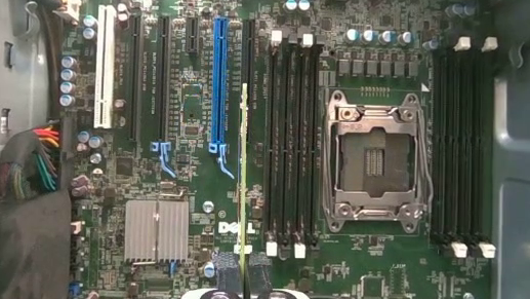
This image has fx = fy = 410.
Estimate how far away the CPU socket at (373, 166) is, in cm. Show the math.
Physical size ≈ 8.4 cm
Edges: (373, 105), (373, 220)
Apparent size = 220 − 105 = 115 px
Depth = focal length × physical size / apparent size = 410 × 8.4 / 115 = 29.9 cm
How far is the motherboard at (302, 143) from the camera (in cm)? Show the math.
Physical size ≈ 30.7 cm
Edges: (72, 141), (489, 145)
Apparent size = √((489 − 72)² + (145 − 141)²) = 417 px
Depth = focal length × physical size / apparent size = 410 × 30.7 / 417 = 30.2 cm
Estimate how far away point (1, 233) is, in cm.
18.2
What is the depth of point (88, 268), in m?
0.290
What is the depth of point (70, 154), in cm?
27.9
